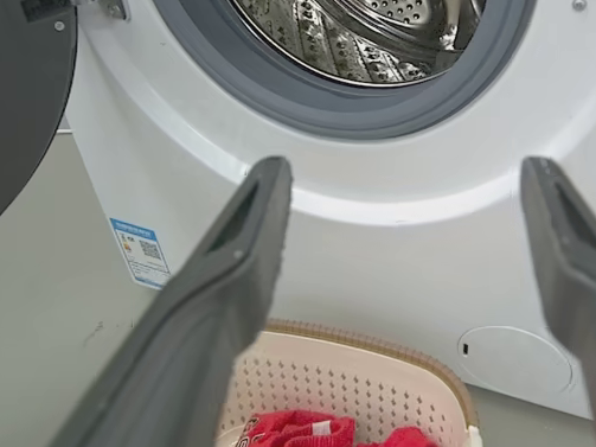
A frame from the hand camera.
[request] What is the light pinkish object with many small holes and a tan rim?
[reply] It is a laundry basket.
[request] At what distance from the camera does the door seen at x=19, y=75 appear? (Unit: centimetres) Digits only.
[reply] 50.5
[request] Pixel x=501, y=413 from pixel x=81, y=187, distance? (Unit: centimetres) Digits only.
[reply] 77.6
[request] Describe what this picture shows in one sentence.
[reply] A gripper's two dark fingers are held in front of an open white front-loading washing machine, with a light-colored basket holding red cloth items on the floor below.
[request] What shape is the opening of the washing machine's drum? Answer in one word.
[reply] Round
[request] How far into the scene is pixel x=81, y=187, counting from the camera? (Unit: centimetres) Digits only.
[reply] 107.2
